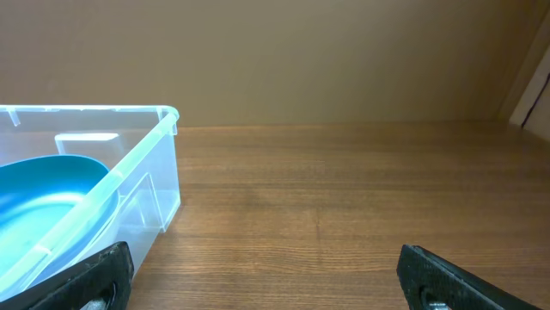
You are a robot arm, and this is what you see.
- the container at x=121, y=134 separation from fingertips: 35.7 centimetres
- the blue plate at x=46, y=183 horizontal side vs hand: left
- the blue plate at x=46, y=183 observed depth: 35.7 centimetres
